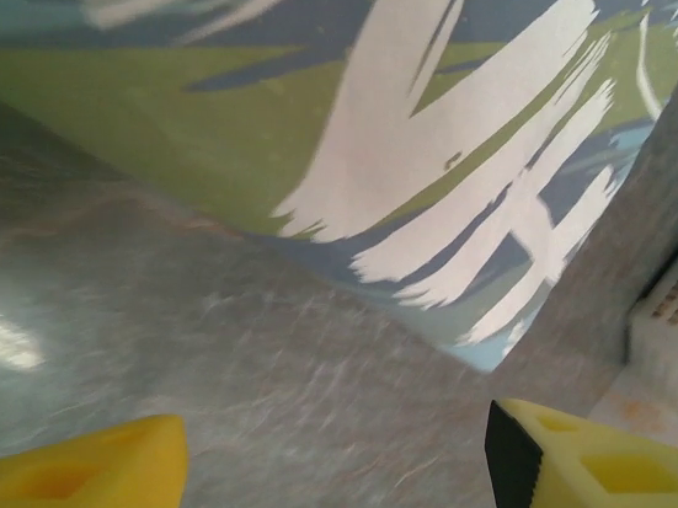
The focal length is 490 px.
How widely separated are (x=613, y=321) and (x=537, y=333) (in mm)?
165

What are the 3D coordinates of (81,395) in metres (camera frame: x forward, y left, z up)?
(0.135, 0.073, -0.040)

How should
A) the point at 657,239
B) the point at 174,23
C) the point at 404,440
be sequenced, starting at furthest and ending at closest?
the point at 657,239 > the point at 404,440 > the point at 174,23

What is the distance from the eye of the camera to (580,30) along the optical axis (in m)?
0.136

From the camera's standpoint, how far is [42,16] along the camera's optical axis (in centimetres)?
6.6

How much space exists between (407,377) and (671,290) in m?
0.353

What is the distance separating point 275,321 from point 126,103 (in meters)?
0.106

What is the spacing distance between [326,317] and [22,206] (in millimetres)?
112

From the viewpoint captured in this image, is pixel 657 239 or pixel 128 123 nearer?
pixel 128 123

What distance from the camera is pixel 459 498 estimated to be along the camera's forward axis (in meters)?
0.401

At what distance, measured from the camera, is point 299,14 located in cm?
8.8

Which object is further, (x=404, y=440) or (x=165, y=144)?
(x=404, y=440)

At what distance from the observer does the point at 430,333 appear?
0.178m

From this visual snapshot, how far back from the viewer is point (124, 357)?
13.9 centimetres

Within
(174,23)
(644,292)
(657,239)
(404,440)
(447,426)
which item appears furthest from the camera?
(644,292)

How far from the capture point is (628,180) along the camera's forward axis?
1.054 ft

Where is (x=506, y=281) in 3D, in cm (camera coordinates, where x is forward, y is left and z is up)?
(18.0, -6.2, -1.0)

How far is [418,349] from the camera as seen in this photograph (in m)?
0.246

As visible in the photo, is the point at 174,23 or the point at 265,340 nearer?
the point at 174,23

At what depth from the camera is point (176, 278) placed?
0.138 metres

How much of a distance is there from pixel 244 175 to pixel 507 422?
66 millimetres

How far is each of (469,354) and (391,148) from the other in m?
0.120

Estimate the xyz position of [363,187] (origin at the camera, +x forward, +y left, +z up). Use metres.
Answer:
(0.113, -0.006, 0.016)
